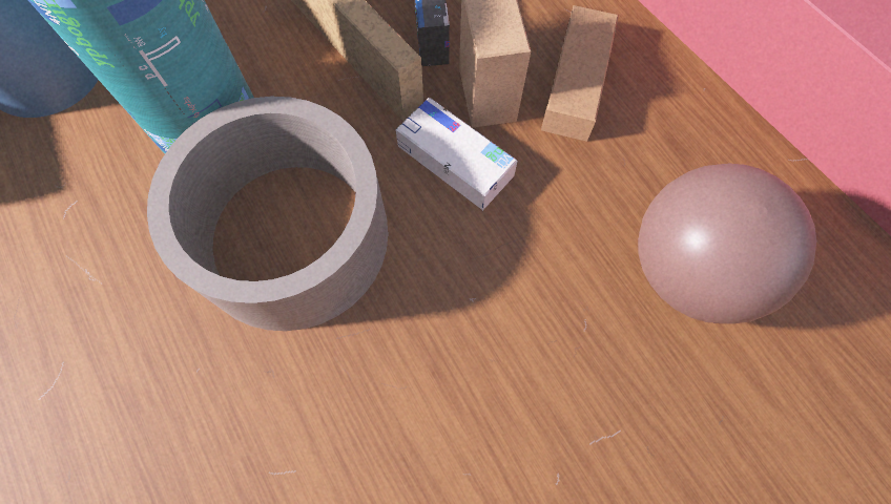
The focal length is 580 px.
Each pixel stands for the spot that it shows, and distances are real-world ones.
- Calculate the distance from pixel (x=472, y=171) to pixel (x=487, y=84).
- 4.1cm
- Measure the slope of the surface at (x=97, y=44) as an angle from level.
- 90°
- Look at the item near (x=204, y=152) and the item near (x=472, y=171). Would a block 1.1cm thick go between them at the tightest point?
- yes
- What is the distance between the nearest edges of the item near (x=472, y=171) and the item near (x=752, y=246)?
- 6.4cm
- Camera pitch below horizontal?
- 70°
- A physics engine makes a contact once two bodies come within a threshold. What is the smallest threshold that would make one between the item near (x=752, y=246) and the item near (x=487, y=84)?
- 8.0cm
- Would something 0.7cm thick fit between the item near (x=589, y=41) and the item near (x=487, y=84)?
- yes
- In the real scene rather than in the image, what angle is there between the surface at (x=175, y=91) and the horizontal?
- 90°
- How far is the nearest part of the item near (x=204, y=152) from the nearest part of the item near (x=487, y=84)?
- 6.0cm
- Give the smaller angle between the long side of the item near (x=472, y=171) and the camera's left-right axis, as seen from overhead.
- 40°
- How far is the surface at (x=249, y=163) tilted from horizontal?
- 90°
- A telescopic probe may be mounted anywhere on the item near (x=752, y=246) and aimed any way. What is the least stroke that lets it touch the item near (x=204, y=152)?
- 11.2cm
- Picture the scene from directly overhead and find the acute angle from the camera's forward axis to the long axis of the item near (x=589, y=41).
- 15°
